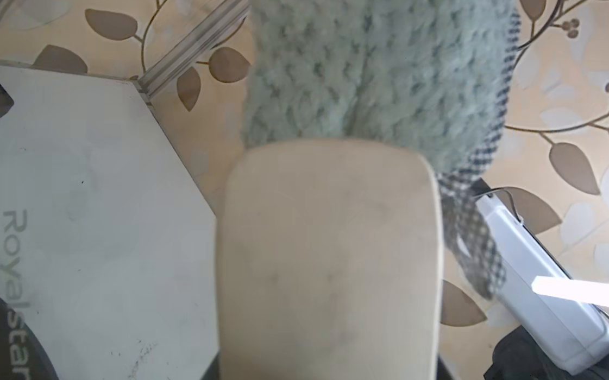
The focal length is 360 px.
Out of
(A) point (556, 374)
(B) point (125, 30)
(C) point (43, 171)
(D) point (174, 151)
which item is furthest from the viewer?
(D) point (174, 151)

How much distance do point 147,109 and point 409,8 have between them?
29.04 inches

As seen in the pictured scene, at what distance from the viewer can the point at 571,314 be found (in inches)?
12.08

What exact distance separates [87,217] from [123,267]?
0.075 meters

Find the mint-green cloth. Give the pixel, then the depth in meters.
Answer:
[373, 11], 0.081 meters

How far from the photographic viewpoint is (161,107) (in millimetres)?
782

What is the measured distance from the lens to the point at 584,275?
62.8 centimetres

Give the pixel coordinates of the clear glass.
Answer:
[79, 175]

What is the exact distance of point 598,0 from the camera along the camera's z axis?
1.847 ft

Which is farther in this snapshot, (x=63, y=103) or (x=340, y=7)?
(x=63, y=103)

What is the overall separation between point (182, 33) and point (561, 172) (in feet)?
2.468

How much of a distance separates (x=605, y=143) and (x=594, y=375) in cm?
45.4

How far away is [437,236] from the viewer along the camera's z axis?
0.225 ft

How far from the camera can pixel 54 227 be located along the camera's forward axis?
1.482 ft

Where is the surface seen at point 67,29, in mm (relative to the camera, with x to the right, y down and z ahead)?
(-349, -226, 543)

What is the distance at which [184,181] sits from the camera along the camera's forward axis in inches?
28.05

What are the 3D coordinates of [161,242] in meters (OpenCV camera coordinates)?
(-0.214, 0.071, 0.581)

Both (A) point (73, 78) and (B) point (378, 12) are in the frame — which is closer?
(B) point (378, 12)

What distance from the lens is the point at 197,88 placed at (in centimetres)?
78.7
